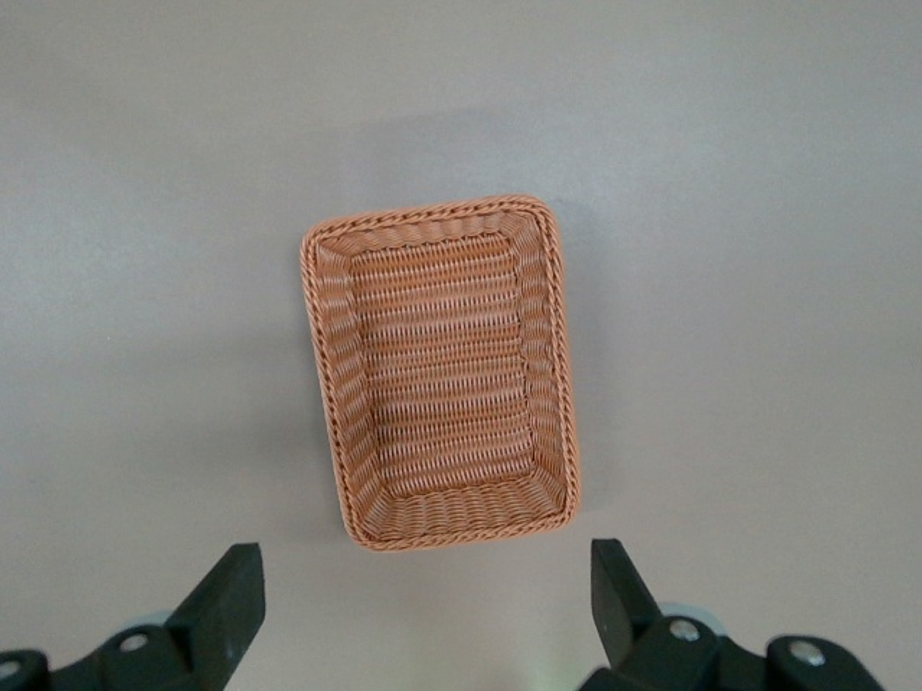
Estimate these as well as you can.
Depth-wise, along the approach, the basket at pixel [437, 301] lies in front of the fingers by 43.3 cm.
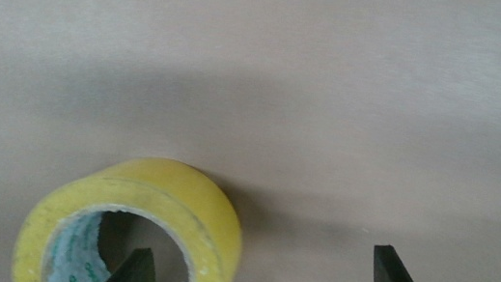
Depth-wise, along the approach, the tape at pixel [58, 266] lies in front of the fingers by 3.3 cm.
